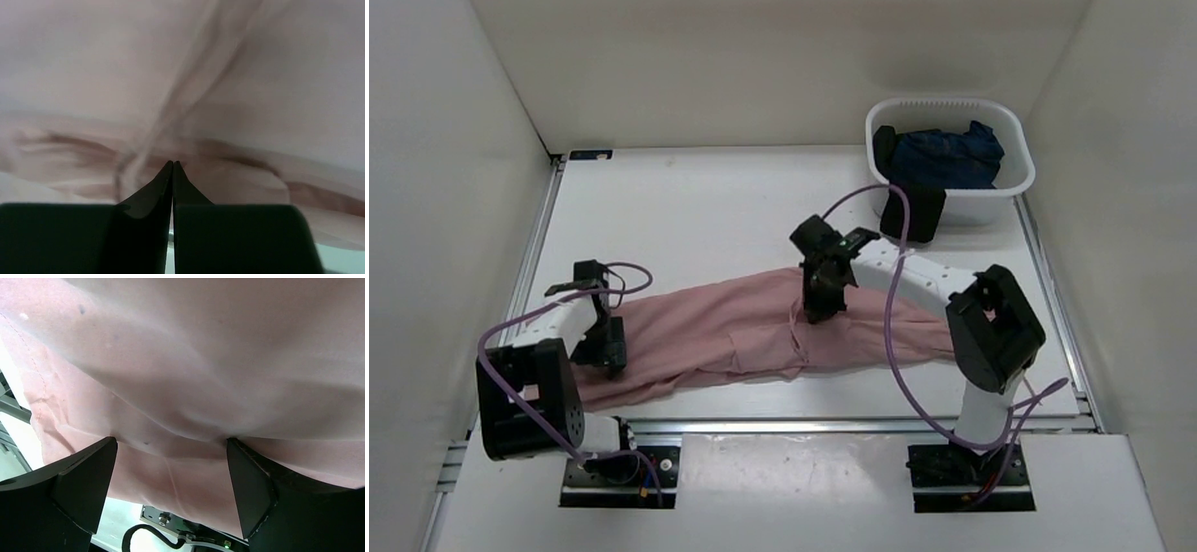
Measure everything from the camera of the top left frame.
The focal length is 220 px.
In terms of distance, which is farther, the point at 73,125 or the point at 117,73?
the point at 73,125

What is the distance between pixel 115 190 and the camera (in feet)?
0.755

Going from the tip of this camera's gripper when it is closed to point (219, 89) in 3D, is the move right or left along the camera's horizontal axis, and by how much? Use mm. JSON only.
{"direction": "right", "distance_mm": 35}

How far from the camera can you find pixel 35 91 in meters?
0.218

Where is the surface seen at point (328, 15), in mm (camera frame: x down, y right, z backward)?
(-74, 87, -131)

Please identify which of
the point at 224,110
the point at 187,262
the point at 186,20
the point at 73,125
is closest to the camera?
the point at 187,262

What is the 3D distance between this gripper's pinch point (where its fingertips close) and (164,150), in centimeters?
6.9

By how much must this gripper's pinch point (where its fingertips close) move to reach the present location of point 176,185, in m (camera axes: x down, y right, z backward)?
(0.003, 0.004, 0.051)

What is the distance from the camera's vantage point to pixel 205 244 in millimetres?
30

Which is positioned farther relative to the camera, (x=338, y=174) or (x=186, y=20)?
(x=338, y=174)

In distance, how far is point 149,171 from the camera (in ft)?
0.739

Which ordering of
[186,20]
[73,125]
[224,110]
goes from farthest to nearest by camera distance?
1. [73,125]
2. [224,110]
3. [186,20]

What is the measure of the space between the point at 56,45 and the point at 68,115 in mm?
67

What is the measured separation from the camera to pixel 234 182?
199mm

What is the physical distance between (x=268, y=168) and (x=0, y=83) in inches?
10.86

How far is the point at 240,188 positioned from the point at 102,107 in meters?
0.147

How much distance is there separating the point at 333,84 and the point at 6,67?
0.280 metres

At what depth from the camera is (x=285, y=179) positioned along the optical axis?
0.669 feet

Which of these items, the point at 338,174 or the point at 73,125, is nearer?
the point at 338,174

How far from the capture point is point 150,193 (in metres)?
0.090

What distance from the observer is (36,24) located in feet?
0.585

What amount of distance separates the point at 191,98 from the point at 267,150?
8.0 centimetres

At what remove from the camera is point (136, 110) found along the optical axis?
201 mm

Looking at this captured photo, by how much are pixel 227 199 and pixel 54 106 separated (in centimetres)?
19.1

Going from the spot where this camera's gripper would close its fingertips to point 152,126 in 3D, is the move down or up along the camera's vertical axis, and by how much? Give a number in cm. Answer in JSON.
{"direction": "up", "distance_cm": 2.9}

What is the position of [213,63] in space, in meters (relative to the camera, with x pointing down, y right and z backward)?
(-0.056, 0.023, -0.162)

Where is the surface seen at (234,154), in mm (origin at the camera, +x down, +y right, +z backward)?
(13, 46, -202)
